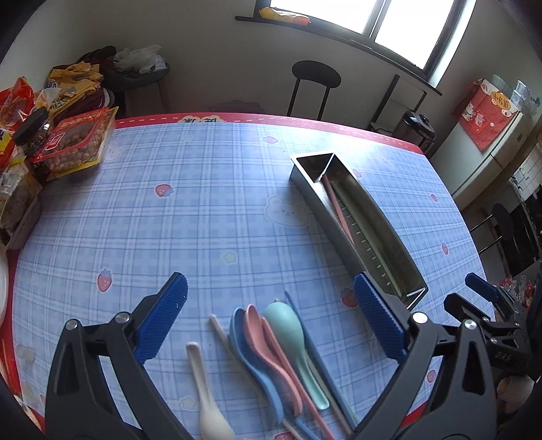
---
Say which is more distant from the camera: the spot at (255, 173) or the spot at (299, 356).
the spot at (255, 173)
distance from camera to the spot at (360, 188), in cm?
31.8 cm
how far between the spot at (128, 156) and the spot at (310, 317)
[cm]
40.0 cm
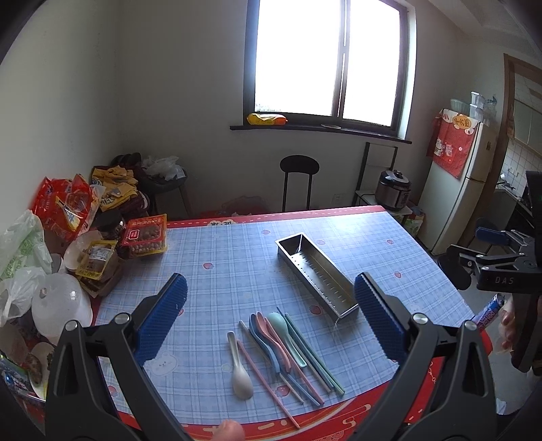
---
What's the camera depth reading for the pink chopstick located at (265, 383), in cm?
30.4 cm
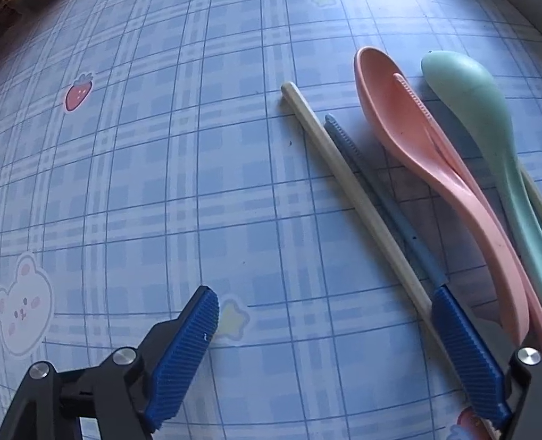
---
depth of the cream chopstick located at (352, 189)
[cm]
13.7 cm
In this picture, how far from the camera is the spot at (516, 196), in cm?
11.6 cm
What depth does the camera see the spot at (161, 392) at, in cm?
7.0 cm
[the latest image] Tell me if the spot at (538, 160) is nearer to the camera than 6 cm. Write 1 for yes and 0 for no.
0
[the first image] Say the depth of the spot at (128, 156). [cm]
31.0 cm
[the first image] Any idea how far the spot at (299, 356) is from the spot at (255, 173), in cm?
27.9 cm
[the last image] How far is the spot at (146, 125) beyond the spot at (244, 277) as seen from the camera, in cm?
3.0 cm
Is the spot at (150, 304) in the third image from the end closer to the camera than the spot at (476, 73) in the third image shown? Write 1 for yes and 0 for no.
1
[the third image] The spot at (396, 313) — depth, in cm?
12.1 cm
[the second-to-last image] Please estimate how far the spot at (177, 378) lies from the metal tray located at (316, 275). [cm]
43.5 cm
